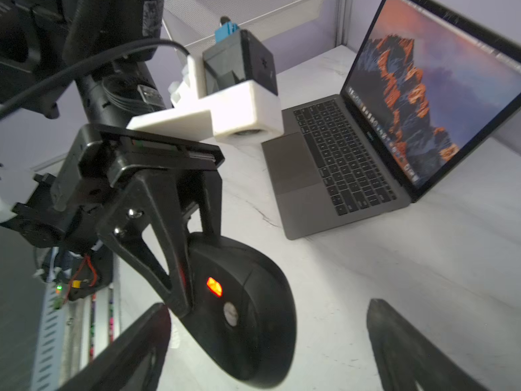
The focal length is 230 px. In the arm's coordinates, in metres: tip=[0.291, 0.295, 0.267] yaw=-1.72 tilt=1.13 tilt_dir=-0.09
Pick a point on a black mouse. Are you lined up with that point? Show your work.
Black mouse: at (247, 320)
Going straight down, the gripper lands at: (268, 315)
Error right in the image ≈ -0.010 m
Error up in the image ≈ 0.000 m
Image right, in the arm's axes = (cos(yaw), sin(yaw)) = (cos(-1.72), sin(-1.72)) = (-0.149, -0.989)
Image up, in the arm's axes = (-sin(yaw), cos(yaw)) = (0.989, -0.149)
Move = error right × image right + error up × image up = -0.010 × (-0.149, -0.989) + 0.000 × (0.989, -0.149) = (0.001, 0.010) m
Goal = tip + move = (0.291, 0.295) + (0.001, 0.010) = (0.292, 0.305) m
Distance to move = √(0.001² + 0.010²) = 0.010 m
Lined up (within 0.02 m)? 0.010 < 0.02, so yes
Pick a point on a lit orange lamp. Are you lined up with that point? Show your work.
Lit orange lamp: at (214, 286)
Going straight down, the gripper lands at: (268, 315)
Error right in the image ≈ -0.028 m
Error up in the image ≈ 0.014 m
Image right, in the arm's axes = (cos(yaw), sin(yaw)) = (cos(-1.72), sin(-1.72)) = (-0.149, -0.989)
Image up, in the arm's axes = (-sin(yaw), cos(yaw)) = (0.989, -0.149)
Move = error right × image right + error up × image up = -0.028 × (-0.149, -0.989) + 0.014 × (0.989, -0.149) = (0.018, 0.026) m
Goal = tip + move = (0.291, 0.295) + (0.018, 0.026) = (0.309, 0.321) m
Distance to move = √(0.018² + 0.026²) = 0.032 m
Lined up (within 0.02 m)? 0.032 ≥ 0.02, so no
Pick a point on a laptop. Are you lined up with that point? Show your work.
Laptop: at (296, 184)
Going straight down, the gripper lands at: (268, 315)
Error right in the image ≈ 0.025 m
Error up in the image ≈ 0.243 m
Image right, in the arm's axes = (cos(yaw), sin(yaw)) = (cos(-1.72), sin(-1.72)) = (-0.149, -0.989)
Image up, in the arm's axes = (-sin(yaw), cos(yaw)) = (0.989, -0.149)
Move = error right × image right + error up × image up = 0.025 × (-0.149, -0.989) + 0.243 × (0.989, -0.149) = (0.237, -0.061) m
Goal = tip + move = (0.291, 0.295) + (0.237, -0.061) = (0.528, 0.234) m
Distance to move = √(0.237² + (-0.061)²) = 0.245 m
Lined up (within 0.02 m)? 0.245 ≥ 0.02, so no
